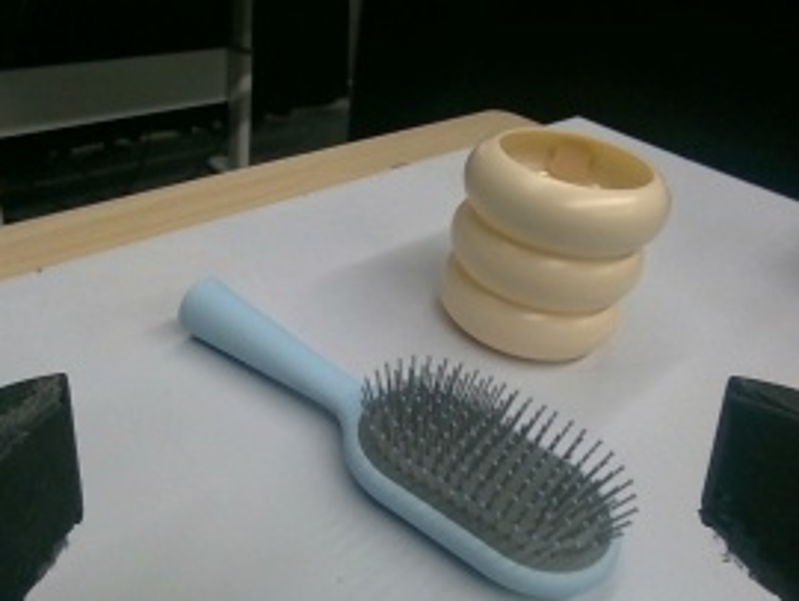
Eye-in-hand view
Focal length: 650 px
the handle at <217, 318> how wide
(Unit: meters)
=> 0.024 meters
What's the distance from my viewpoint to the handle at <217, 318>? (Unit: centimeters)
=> 31.5 centimeters
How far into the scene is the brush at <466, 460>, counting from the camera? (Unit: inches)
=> 10.1 inches
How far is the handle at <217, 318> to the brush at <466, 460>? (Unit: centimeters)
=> 13.8 centimeters
